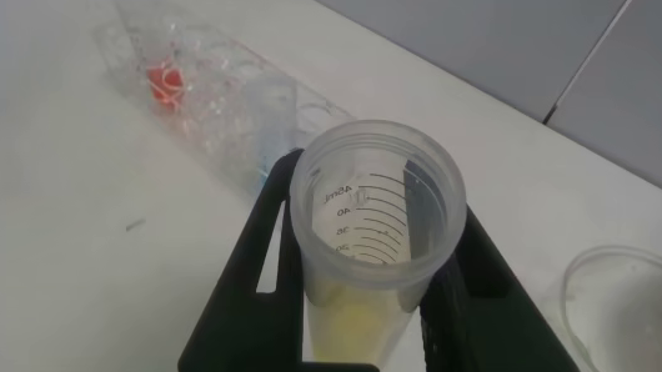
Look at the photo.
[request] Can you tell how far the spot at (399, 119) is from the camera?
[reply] ~0.403 metres
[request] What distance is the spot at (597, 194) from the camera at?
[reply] ~0.360 metres
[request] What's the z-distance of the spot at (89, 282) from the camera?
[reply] ~0.300 metres
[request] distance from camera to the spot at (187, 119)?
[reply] ~0.377 metres
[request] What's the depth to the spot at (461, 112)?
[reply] ~0.411 metres
